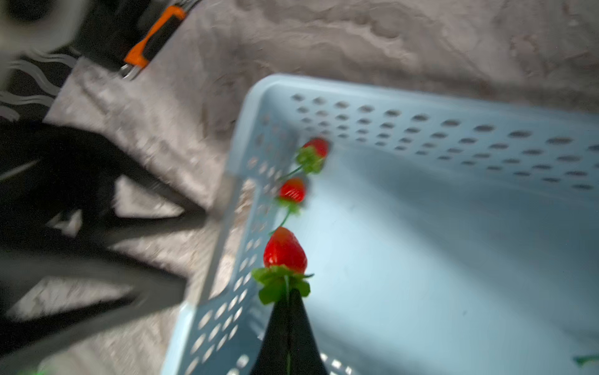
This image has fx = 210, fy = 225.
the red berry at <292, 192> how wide Maybe 2 centimetres.
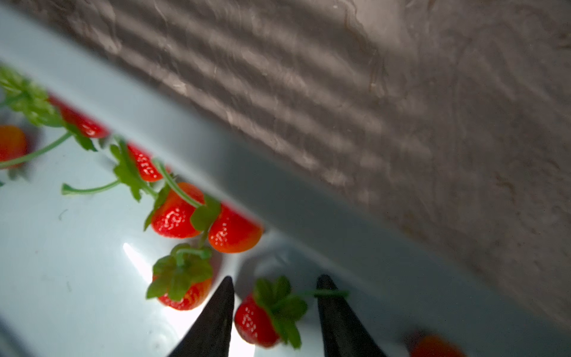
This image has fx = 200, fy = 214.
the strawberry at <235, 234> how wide Maybe 2 centimetres.
